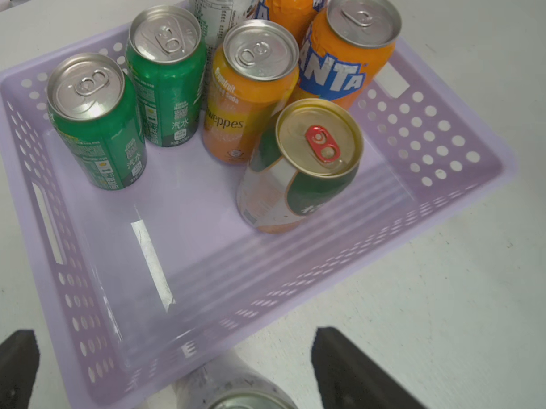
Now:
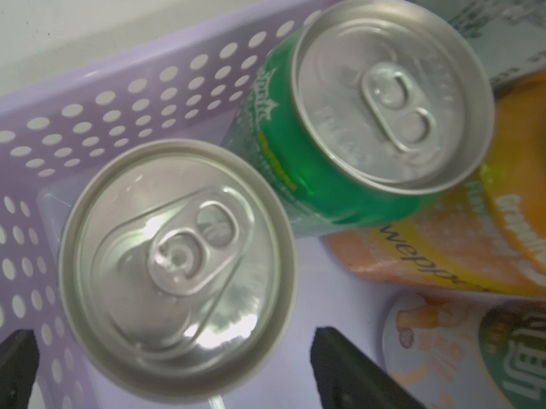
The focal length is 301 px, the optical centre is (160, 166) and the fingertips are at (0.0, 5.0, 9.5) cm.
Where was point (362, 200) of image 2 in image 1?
[157, 69]
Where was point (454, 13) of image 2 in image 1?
[194, 9]
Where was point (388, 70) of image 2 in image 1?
[165, 28]
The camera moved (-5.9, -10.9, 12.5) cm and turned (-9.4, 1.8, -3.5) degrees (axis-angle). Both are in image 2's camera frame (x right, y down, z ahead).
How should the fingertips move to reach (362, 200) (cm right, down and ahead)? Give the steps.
Match in image 1: (157, 69)
Lens distortion: small
Without the rotation = (157, 69) rotated by (9.4, -1.8, 3.5) degrees = (155, 11)
Parallax in x = 155 - 362 = -207 px
Pixels from centre = 155 - 160 = -5 px
Depth = (focal length * move right - pixels from centre * move ahead) / parallax = (301 * (-5.9) - (-5) * 12.5) / (-207) = (-1775.9 - (-62.5)) / (-207) = -1713.4 / (-207) = 8.3 cm
Right of the camera ≈ 5.5 cm
Down from the camera ≈ 0.8 cm
Offset = (right, down, depth) - fingertips = (5.5, 0.8, 8.3) - (0.0, 5.0, 9.5) = (5.5, -4.2, -1.2) cm
Between the fingers? no
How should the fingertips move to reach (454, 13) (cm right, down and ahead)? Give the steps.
Match in image 1: (194, 9)
Lens distortion: small
Without the rotation = (194, 9) rotated by (9.4, -1.8, 3.5) degrees = (200, -57)
Parallax in x = 200 - 454 = -254 px
Pixels from centre = 200 - 160 = 40 px
Depth = (focal length * move right - pixels from centre * move ahead) / parallax = (301 * (-5.9) - 40 * 12.5) / (-254) = (-1775.9 - 500) / (-254) = -2275.9 / (-254) = 9.0 cm
Right of the camera ≈ 8.7 cm
Down from the camera ≈ -4.4 cm
Offset = (right, down, depth) - fingertips = (8.7, -4.4, 9.0) - (0.0, 5.0, 9.5) = (8.7, -9.4, -0.5) cm
Between the fingers? no
